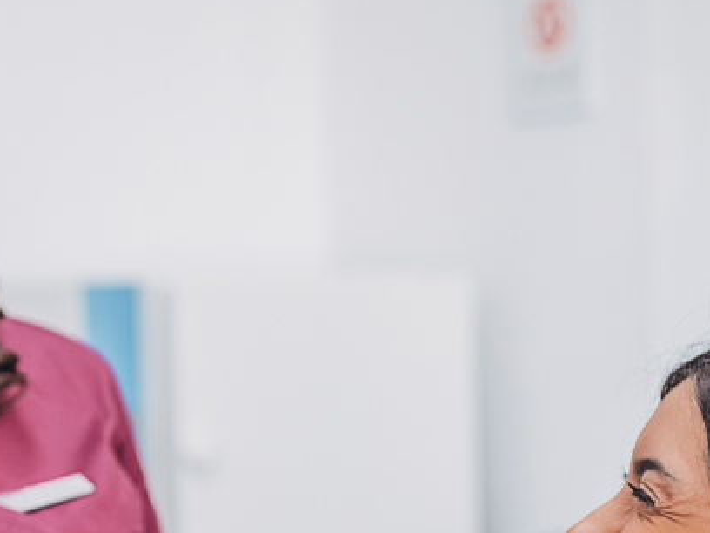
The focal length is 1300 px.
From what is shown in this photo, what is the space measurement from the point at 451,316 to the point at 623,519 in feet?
3.87

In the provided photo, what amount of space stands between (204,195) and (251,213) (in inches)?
4.1

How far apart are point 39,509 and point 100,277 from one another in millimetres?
1204

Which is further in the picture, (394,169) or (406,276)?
(394,169)

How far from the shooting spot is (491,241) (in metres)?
2.11

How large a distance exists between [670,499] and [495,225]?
1357mm

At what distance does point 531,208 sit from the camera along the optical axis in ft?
6.65

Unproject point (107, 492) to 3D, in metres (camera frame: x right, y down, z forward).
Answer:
(-0.21, 0.19, 1.09)

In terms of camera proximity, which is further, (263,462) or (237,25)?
(237,25)

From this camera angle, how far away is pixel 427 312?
76.9 inches

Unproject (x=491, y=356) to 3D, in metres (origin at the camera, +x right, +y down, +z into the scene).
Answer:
(0.21, 0.14, 2.12)

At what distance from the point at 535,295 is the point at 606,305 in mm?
148

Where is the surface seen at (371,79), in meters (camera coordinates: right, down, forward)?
(0.02, -0.33, 2.35)

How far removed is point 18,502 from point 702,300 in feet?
3.71

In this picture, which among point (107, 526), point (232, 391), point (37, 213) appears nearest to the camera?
point (107, 526)

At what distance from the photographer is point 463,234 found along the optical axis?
2.17 m

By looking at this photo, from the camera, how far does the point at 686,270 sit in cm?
186

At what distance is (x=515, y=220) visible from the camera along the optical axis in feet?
6.76

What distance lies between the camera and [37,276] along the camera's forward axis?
2188 millimetres

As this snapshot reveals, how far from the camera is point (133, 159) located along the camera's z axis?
2288 mm

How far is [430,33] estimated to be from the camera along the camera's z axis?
7.28 ft

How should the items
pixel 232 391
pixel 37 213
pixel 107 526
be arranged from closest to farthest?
pixel 107 526, pixel 232 391, pixel 37 213
